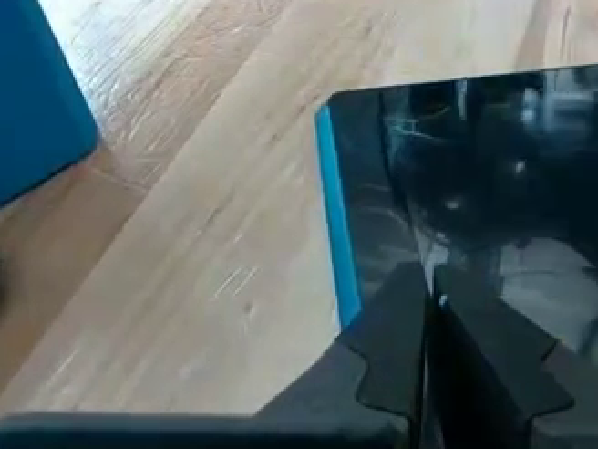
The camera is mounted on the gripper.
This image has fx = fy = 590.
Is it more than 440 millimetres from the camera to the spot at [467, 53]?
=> No.
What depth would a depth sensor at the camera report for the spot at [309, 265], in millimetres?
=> I'd say 139 millimetres.
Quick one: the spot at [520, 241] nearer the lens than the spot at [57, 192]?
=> Yes.
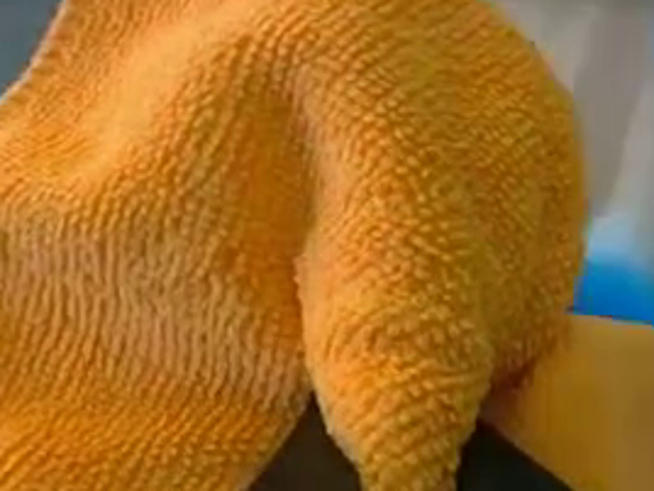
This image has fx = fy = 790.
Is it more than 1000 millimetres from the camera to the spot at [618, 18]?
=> No.
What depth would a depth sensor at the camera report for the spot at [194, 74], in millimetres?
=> I'd say 104 millimetres.
